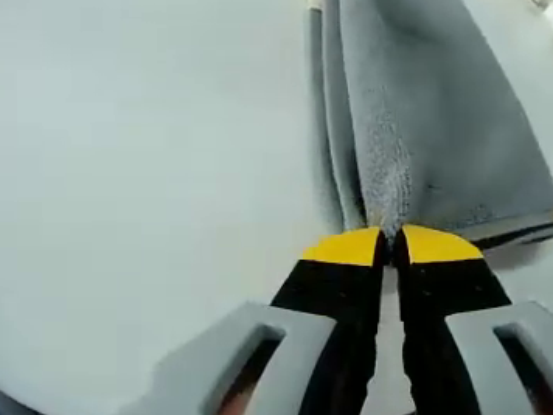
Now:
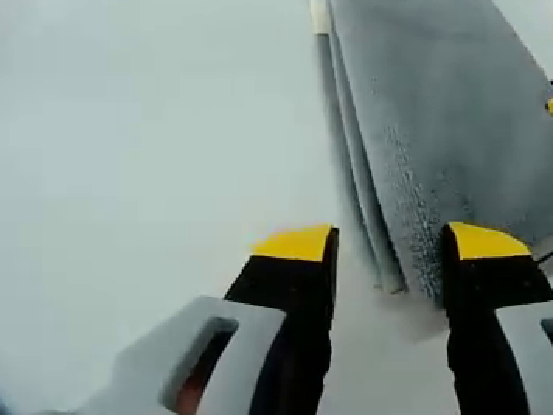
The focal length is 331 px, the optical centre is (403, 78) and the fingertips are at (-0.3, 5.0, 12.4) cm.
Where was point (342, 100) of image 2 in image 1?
[327, 77]
